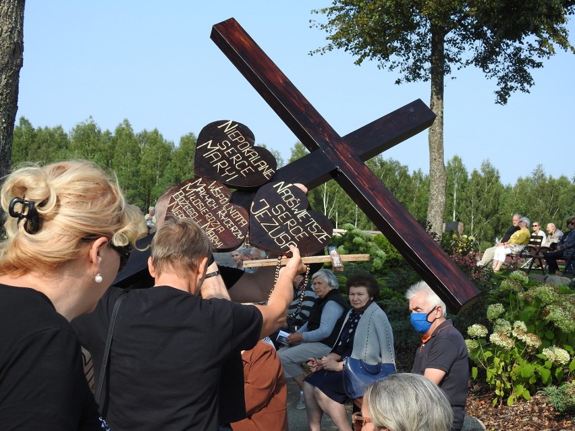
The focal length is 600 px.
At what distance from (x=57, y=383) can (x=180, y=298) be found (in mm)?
920

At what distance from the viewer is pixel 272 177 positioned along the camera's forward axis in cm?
340

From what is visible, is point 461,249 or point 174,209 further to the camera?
point 461,249

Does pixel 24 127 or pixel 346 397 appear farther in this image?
pixel 24 127

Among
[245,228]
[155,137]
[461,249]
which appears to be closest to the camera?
[245,228]

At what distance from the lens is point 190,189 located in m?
3.27

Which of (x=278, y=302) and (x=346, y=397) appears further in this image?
(x=346, y=397)

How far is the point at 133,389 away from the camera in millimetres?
2174

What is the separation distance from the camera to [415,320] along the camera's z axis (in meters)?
3.78

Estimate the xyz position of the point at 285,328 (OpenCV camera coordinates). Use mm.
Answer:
(-26, 1237, 6570)

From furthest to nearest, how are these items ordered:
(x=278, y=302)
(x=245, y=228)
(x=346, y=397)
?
(x=346, y=397) → (x=245, y=228) → (x=278, y=302)

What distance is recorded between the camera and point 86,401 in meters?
1.38

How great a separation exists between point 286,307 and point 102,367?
29.4 inches

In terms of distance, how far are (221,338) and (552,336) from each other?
4.30 meters

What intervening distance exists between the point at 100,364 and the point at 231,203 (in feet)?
4.12

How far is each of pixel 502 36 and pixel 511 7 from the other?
684 mm

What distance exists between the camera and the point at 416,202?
42344mm

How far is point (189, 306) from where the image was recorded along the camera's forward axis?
2.18 metres

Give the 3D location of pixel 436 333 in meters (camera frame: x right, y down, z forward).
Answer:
(0.92, 0.73, 3.73)

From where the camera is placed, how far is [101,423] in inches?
56.9

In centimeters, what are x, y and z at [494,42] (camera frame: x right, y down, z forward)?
(423, -354, 1233)

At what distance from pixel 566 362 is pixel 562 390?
0.95ft

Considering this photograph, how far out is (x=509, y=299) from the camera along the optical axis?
613 centimetres
